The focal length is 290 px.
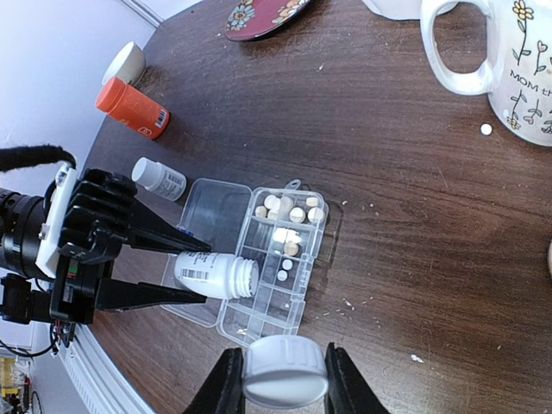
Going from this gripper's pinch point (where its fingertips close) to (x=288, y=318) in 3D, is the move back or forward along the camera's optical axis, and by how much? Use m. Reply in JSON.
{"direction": "forward", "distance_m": 0.110}

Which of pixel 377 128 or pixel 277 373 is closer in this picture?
pixel 277 373

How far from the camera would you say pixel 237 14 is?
393mm

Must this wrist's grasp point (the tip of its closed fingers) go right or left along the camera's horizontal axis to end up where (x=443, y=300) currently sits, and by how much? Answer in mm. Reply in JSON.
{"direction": "right", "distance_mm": 102}

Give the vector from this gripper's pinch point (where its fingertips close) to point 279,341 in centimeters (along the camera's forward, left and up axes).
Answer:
(-0.8, 0.2, 1.2)

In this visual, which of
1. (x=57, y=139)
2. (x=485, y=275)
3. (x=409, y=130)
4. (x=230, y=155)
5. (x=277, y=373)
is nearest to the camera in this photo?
(x=277, y=373)

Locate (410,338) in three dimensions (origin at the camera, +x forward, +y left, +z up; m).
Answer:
(0.163, -0.084, -0.086)

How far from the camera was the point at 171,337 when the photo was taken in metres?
0.270

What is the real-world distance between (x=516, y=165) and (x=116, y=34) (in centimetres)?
89.7

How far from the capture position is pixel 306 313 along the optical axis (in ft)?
0.681

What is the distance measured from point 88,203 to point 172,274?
0.721 ft

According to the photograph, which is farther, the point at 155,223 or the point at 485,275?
the point at 155,223

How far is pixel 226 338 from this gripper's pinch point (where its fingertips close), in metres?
0.165

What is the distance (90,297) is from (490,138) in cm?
29.2

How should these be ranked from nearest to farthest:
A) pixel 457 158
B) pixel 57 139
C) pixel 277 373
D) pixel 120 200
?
pixel 277 373 < pixel 120 200 < pixel 457 158 < pixel 57 139

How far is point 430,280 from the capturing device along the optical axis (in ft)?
0.552

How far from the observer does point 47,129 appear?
0.543m

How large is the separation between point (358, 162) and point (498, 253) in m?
0.126

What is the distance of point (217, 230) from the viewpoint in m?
0.280

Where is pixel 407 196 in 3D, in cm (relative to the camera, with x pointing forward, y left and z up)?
(19.5, -9.0, 0.6)

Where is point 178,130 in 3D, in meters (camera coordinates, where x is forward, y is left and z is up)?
(0.383, 0.143, 0.103)

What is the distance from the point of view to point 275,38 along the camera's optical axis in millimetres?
339

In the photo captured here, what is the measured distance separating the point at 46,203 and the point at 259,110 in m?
0.227

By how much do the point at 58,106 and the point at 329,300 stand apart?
2.466ft

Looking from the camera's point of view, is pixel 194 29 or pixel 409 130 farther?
pixel 194 29

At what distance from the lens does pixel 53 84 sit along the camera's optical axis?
530 millimetres

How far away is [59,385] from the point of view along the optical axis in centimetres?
38.8
